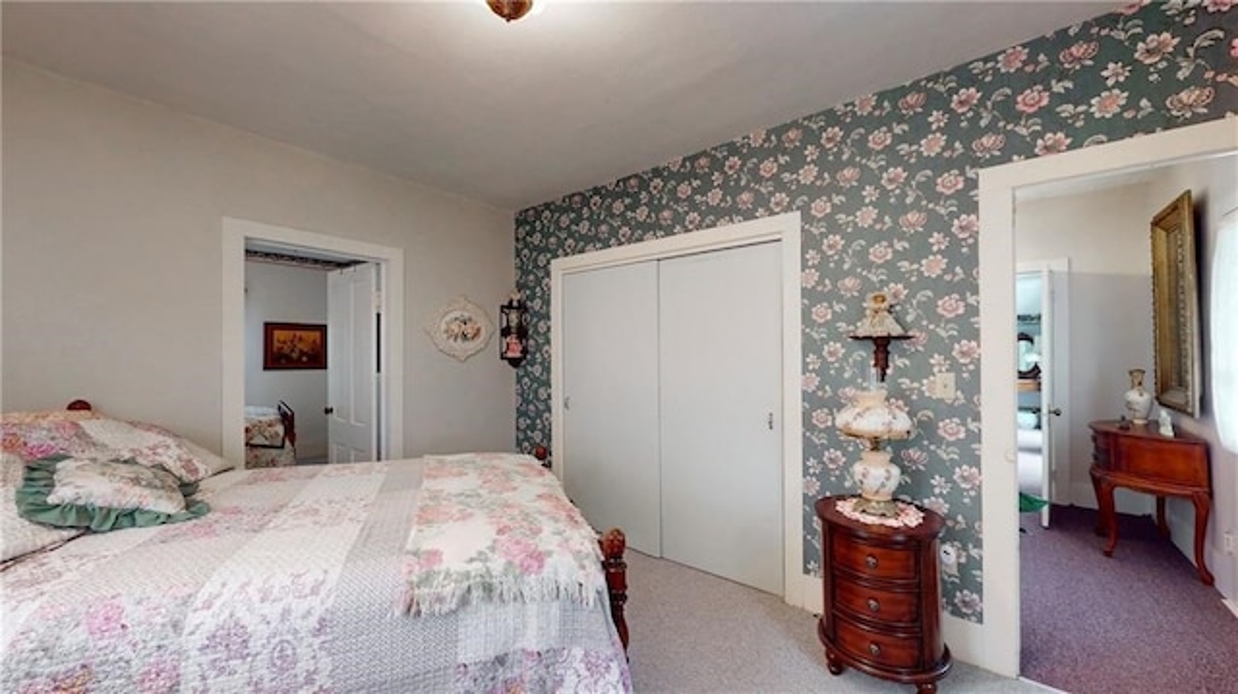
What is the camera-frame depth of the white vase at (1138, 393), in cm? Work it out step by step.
Edges: (1135, 368), (1141, 424)
Actual size parallel to the image plane ≈ 36.6 cm
Size in the image = √((1141 − 1135)² + (424 − 368)²) = 56 px
Focal length ≈ 500 px
Distance from the camera = focal length × actual size ÷ size in the image = 500 × 36.6 ÷ 56 = 326.8 cm
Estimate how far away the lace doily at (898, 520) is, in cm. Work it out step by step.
Edges: (835, 509), (924, 516)
Actual size parallel to the image plane ≈ 34.4 cm
Size in the image = √((924 − 835)² + (516 − 509)²) = 89 px
Distance from the camera = focal length × actual size ÷ size in the image = 500 × 34.4 ÷ 89 = 193.3 cm
